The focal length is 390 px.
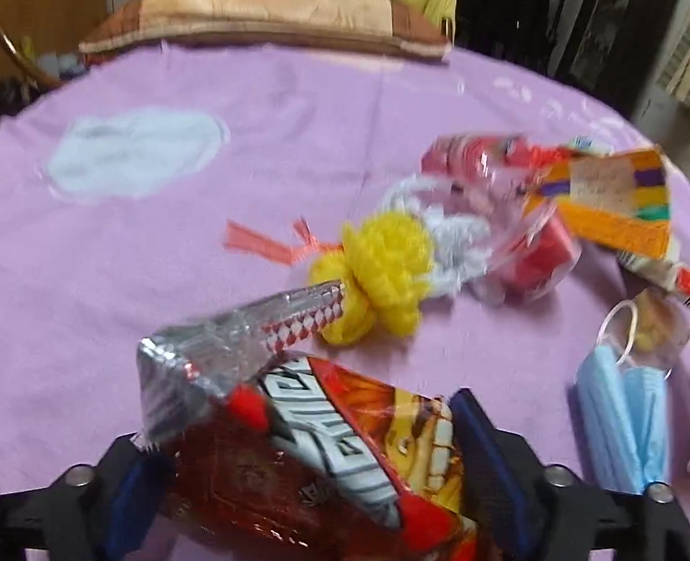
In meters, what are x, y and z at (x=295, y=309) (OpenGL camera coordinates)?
(-0.012, -0.007, -0.096)

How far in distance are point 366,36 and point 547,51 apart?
214.5 centimetres

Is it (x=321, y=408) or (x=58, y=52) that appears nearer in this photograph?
(x=321, y=408)

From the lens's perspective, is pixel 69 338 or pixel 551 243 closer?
pixel 69 338

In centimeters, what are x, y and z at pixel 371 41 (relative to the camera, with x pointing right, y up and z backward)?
(4.6, 37.2, -52.9)

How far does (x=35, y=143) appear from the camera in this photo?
25.1cm

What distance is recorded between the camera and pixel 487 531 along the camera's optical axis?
0.245 feet

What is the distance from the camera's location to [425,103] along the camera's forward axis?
40.1cm

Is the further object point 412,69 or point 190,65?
point 412,69

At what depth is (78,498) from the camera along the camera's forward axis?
5.6 cm

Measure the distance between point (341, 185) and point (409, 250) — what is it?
0.118 meters

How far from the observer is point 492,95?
48.3 cm

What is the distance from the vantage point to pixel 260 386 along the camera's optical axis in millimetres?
78

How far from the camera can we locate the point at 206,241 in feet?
0.643

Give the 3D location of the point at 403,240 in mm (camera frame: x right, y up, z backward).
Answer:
(22, 15, -148)

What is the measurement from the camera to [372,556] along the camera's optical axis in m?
0.077

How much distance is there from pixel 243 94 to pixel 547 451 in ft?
1.263

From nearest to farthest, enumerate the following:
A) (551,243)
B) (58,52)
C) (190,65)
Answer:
(551,243)
(190,65)
(58,52)

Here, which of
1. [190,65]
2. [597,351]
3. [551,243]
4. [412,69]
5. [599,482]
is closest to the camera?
[599,482]

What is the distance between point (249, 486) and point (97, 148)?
0.284 m

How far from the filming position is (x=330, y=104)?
356 mm

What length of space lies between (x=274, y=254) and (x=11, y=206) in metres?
0.193

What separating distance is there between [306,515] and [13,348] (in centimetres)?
14.9
